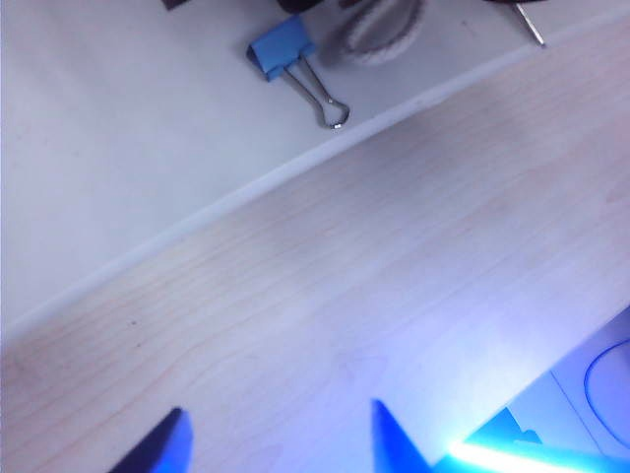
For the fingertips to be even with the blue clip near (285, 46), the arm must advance 13.7 centimeters.
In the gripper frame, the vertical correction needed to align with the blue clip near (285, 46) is 5.8 centimeters up.
